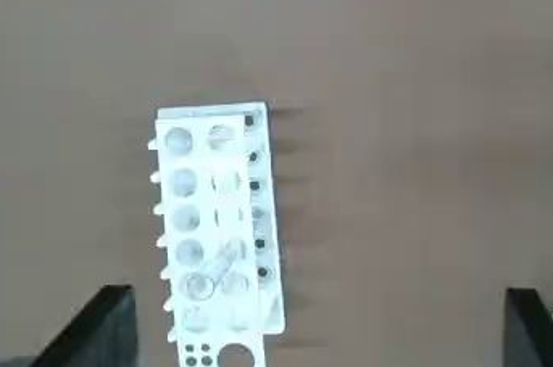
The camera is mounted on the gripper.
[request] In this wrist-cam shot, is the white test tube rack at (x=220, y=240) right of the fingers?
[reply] Nope.
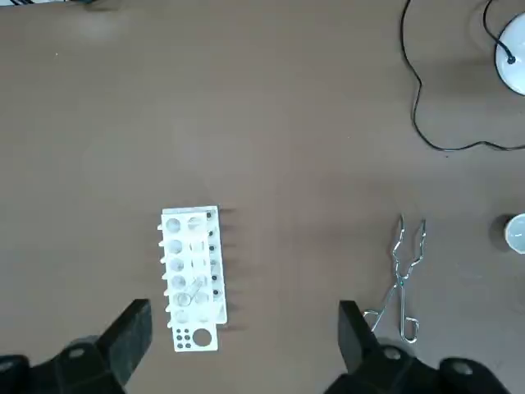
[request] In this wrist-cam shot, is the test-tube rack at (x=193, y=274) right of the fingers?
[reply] Nope.
